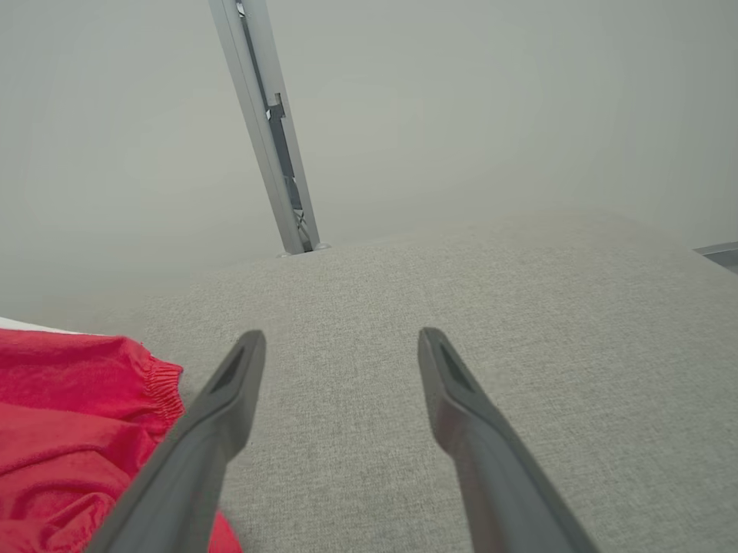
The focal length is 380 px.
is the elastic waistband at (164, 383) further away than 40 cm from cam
no
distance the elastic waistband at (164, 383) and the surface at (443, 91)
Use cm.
~60.2 cm
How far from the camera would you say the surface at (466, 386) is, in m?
~0.085 m
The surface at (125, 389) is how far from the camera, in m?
~0.210 m
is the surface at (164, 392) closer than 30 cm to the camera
yes
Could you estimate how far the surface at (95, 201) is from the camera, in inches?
~24.5 in
